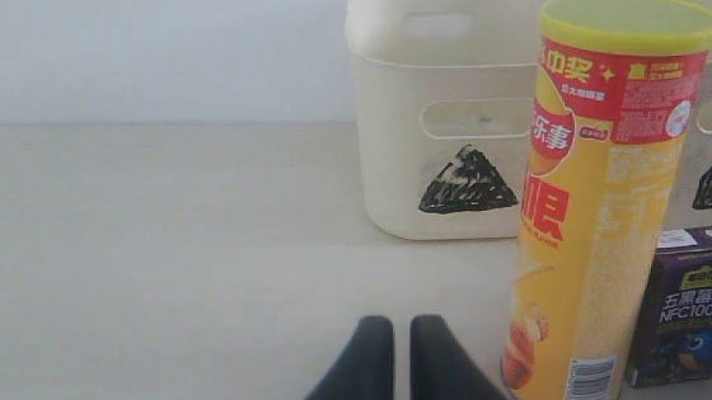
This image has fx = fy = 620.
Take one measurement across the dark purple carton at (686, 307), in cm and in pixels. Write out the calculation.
Real span ≈ 9.4 cm
Endpoints: (666, 382), (710, 226)
Span in pixels = √((710 − 666)² + (382 − 226)²) = 162 px
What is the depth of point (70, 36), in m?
0.63
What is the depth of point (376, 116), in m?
0.43
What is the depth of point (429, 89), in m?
0.41
